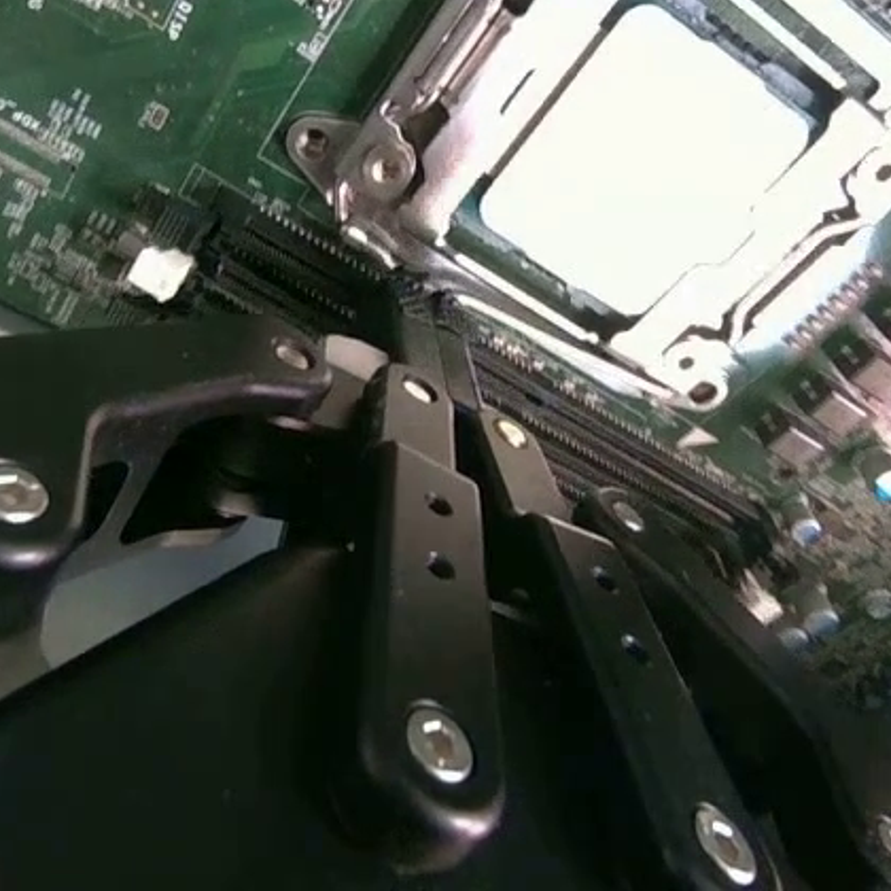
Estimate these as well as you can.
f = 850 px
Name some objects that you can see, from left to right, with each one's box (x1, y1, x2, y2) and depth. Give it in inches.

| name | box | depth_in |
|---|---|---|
| silver screw | [274, 339, 314, 371] | 4.4 |
| silver screw | [363, 144, 416, 197] | 5.7 |
| silver screw | [407, 706, 473, 785] | 2.5 |
| silver screw | [694, 804, 757, 887] | 2.5 |
| cylindrical capacitor | [783, 494, 825, 547] | 7.2 |
| cylindrical capacitor | [793, 583, 840, 641] | 7.8 |

